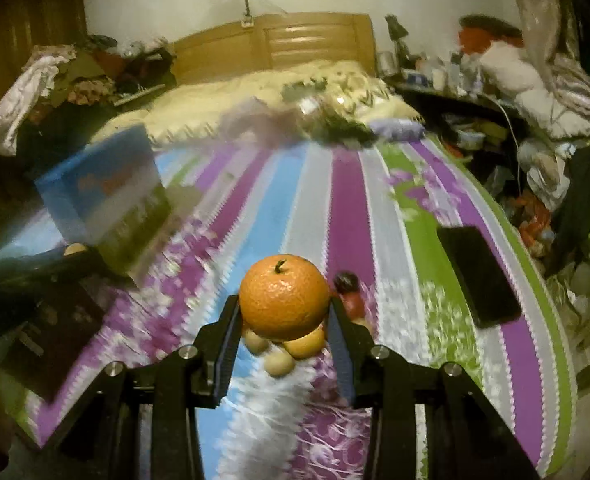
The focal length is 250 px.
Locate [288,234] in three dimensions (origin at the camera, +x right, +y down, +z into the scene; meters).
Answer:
(-0.010, -0.008, 0.356)

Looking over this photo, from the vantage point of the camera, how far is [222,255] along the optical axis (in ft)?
1.092

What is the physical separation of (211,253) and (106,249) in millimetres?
146

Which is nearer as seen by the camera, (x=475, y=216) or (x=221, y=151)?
(x=475, y=216)

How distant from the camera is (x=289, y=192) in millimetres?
445

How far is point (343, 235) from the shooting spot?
34.1cm

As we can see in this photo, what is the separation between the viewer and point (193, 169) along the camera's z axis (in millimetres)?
578

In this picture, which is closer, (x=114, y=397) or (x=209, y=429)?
(x=114, y=397)

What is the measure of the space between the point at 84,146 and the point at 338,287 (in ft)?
5.278

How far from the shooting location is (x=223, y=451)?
0.485 feet

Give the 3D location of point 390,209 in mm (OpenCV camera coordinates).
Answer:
(149, -47, 372)

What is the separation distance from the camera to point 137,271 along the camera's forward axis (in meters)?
0.286

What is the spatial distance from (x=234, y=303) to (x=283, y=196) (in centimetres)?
34.5

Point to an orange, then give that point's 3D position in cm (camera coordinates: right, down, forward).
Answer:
(284, 297), at (-0.4, 2.4, 10.3)

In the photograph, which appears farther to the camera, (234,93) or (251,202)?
(234,93)

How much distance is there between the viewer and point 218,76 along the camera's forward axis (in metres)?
1.441

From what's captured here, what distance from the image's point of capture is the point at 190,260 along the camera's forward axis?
0.309 m

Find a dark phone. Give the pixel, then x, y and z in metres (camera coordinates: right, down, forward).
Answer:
(477,274), at (0.226, 0.041, 0.250)

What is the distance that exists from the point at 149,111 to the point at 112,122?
0.715 feet
